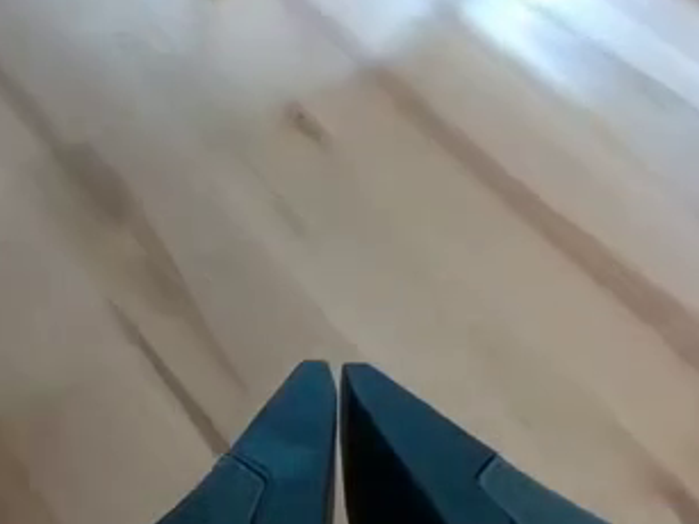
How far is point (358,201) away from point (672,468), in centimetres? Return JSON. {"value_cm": 10}
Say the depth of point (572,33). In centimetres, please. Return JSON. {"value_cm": 31}
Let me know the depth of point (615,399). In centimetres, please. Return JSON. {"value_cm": 19}
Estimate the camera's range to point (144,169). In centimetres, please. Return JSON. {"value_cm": 20}
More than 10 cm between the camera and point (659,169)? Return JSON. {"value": true}
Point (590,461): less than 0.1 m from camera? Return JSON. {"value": false}
